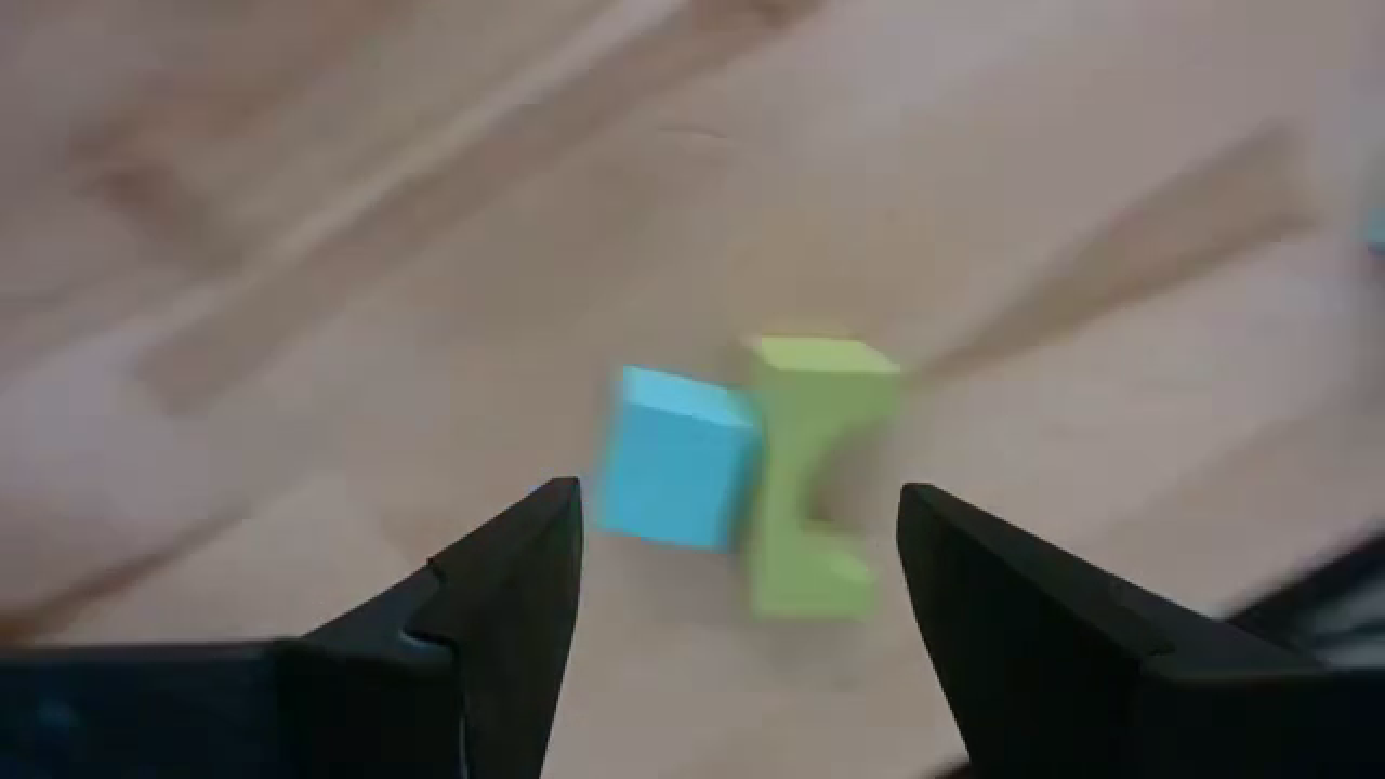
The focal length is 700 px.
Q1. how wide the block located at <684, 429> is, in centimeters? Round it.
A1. Around 3 centimeters, I'd say.

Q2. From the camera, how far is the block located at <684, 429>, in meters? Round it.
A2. The depth is 0.15 meters.

